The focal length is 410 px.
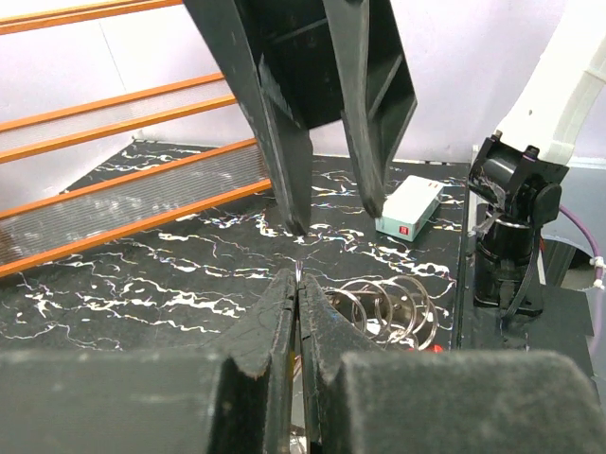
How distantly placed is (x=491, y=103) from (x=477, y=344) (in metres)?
0.441

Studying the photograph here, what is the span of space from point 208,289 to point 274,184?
1.253ft

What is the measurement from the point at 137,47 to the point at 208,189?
37.6 centimetres

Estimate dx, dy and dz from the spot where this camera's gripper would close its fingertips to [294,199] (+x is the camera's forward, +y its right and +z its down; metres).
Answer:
(0.008, -0.001, -0.030)

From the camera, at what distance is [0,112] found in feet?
2.169

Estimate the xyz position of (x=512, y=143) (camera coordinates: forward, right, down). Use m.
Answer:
(0.419, 0.215, -0.086)

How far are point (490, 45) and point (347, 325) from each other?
0.677 meters

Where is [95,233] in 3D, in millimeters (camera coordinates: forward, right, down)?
(625, -319, 10)

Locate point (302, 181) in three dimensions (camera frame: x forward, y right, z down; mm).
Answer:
(171, 0, -19)

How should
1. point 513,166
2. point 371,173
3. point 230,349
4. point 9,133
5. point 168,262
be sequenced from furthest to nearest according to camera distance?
point 9,133 → point 168,262 → point 513,166 → point 371,173 → point 230,349

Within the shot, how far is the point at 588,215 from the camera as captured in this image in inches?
22.15

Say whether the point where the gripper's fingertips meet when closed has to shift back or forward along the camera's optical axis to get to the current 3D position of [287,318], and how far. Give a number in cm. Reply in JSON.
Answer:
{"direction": "back", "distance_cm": 5.3}

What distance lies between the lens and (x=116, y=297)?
513 millimetres

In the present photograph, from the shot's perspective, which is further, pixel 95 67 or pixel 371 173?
pixel 95 67

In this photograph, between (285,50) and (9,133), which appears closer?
(285,50)

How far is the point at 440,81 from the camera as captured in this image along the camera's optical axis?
682mm

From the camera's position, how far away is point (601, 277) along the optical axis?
0.468m

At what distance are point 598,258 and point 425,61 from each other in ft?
1.286

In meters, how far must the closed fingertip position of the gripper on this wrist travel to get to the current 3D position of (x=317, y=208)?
0.489

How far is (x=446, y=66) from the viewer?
0.667m

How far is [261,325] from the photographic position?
9.0 centimetres

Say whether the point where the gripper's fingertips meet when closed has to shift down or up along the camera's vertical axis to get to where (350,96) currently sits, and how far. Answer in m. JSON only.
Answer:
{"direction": "up", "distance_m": 0.066}

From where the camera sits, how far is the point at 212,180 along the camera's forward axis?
0.728 metres

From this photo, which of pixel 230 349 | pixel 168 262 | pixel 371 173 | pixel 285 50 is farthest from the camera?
pixel 168 262

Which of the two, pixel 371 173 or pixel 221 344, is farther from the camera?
pixel 371 173

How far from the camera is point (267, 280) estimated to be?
51.5 cm

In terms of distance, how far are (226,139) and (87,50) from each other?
1.042 feet
